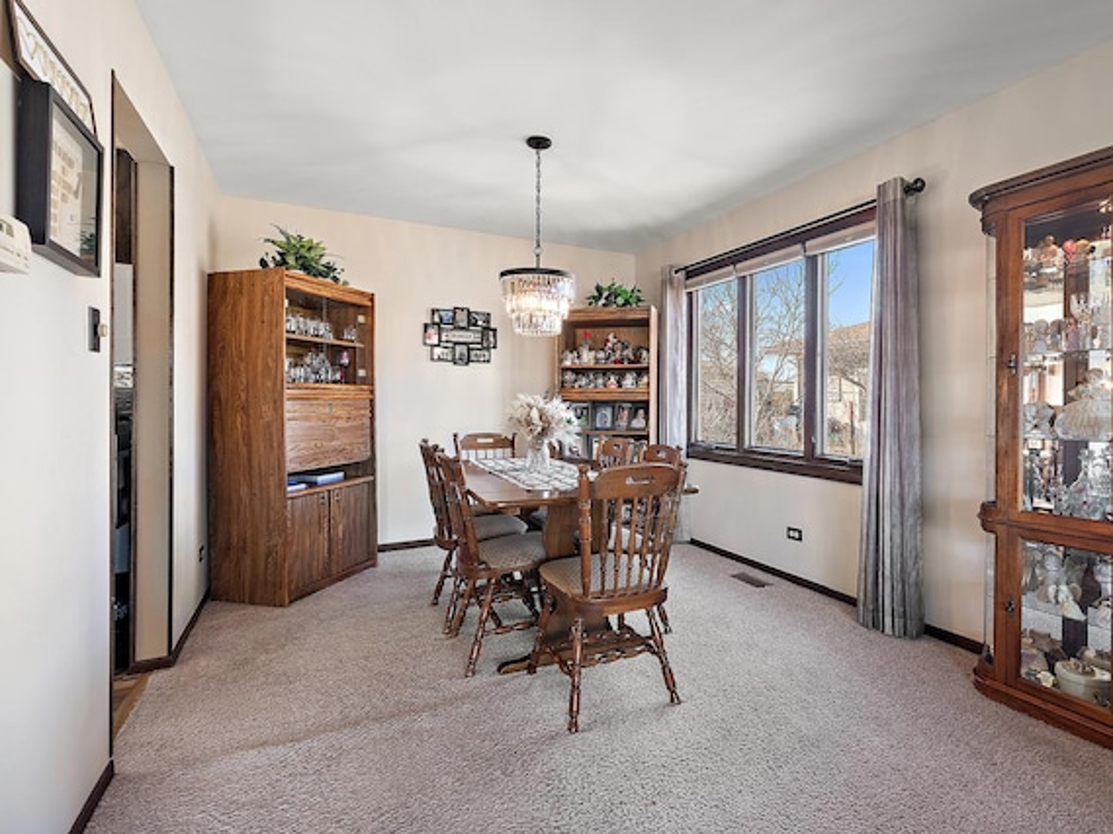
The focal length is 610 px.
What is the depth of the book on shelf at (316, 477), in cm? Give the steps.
Edges: (287, 480), (345, 477)
Real size: about 38.9 cm
Apparent size = sqrt((345 - 287)^2 + (480 - 477)^2) = 58 px
Distance = focal length * real size / apparent size = 610 * 38.9 / 58 = 409.1 cm
